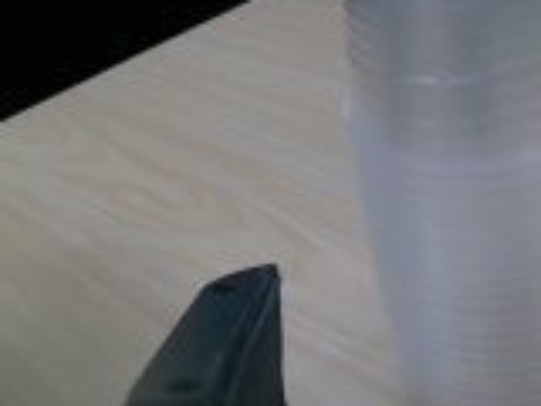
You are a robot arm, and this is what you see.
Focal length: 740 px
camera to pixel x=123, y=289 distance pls About 32.4 centimetres
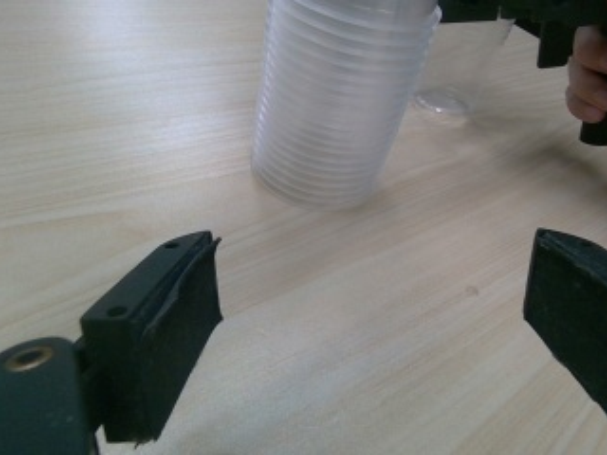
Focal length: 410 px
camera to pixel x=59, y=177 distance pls About 19.3 centimetres
